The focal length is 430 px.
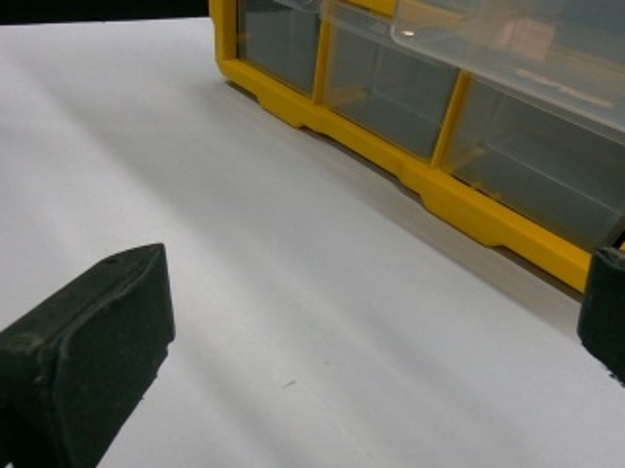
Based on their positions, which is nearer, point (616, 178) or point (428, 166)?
point (616, 178)

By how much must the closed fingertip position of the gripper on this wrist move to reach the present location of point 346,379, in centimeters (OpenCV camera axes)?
(-0.1, 5.6, 7.0)

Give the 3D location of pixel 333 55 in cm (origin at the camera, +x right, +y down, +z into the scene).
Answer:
(1.6, -13.6, 32.1)

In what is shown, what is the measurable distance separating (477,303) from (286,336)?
0.106m

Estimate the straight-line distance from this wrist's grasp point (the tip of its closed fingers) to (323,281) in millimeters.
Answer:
117

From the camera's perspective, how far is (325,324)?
0.669 feet

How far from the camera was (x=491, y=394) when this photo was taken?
0.596 feet

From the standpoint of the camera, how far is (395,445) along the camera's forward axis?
6.34 inches

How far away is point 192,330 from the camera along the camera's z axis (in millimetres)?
194

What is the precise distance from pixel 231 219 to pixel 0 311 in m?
0.118

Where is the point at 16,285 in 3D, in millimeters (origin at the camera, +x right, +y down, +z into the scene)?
(-137, 24, 205)

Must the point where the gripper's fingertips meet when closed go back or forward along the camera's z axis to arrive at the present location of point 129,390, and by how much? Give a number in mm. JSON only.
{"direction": "back", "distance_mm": 34}

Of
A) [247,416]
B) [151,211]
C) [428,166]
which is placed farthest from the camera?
[428,166]

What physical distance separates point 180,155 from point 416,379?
0.736 ft

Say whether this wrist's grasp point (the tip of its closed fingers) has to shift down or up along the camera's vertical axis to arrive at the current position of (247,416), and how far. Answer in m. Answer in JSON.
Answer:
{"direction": "down", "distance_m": 0.064}

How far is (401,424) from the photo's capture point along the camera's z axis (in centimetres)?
16.8

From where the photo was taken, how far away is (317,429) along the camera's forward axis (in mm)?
164

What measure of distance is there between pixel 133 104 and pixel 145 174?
0.377 ft

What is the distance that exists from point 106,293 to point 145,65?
43.0cm

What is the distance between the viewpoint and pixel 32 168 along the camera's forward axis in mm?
278

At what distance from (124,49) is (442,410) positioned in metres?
0.476

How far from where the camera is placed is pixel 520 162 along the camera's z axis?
24.2 cm

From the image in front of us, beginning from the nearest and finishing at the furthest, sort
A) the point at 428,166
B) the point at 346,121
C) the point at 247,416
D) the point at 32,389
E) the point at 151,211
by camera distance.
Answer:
the point at 32,389, the point at 247,416, the point at 151,211, the point at 428,166, the point at 346,121

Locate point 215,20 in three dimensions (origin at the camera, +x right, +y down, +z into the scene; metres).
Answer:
(-0.090, -0.200, 0.402)

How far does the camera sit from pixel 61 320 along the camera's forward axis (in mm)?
64

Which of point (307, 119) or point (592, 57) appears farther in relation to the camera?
point (307, 119)

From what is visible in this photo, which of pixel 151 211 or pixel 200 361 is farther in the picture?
pixel 151 211
